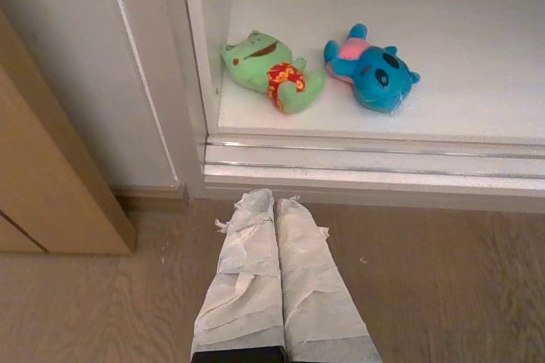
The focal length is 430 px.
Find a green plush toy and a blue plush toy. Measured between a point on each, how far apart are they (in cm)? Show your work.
Green plush toy: at (265, 70), depth ≈ 75.4 cm
Blue plush toy: at (361, 63), depth ≈ 73.8 cm
Gap in the image plane ≈ 16.6 cm
Depth gap = 75.4 - 73.8 = 1.6 cm
Distance = sqrt(gap in the image plane^2 + depth gap^2) = sqrt(16.6^2 + 1.6^2) = 16.7 cm
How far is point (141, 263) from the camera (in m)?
0.771
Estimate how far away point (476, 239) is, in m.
0.760
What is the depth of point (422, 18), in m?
0.887
